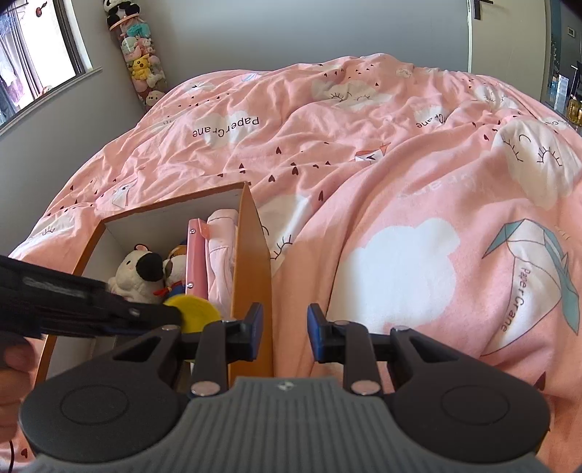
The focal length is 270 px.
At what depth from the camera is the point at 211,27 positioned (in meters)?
1.456

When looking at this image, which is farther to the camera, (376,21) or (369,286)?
(376,21)

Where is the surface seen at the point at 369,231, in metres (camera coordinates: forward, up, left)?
(0.245, 0.013, -0.076)

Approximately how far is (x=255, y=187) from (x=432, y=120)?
17.27 inches

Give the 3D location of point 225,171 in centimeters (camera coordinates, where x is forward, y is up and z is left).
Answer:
(49.5, 14.1, 11.6)

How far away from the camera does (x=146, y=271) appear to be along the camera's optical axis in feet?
0.958

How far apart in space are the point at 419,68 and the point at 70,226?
49.29 inches

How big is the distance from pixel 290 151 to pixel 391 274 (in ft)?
1.206

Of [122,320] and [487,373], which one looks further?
[122,320]

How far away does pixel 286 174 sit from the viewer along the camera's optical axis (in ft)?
1.303

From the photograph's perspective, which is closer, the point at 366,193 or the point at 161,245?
the point at 366,193

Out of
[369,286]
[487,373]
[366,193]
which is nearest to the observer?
[487,373]

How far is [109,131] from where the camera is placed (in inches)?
61.51

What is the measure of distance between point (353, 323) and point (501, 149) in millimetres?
343

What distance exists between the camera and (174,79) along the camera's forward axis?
71.01 inches

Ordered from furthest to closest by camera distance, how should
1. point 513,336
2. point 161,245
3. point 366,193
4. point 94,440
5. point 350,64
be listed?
point 350,64 → point 161,245 → point 366,193 → point 513,336 → point 94,440

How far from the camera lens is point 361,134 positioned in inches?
19.83

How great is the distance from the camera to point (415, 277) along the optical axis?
17.0 cm

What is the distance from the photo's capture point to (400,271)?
0.183 meters

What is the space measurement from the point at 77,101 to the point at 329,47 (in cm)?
175.0

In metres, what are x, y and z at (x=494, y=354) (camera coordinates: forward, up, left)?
(0.125, -0.069, -0.132)

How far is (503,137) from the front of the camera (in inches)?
11.28

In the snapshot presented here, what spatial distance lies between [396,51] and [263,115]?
4.963 ft
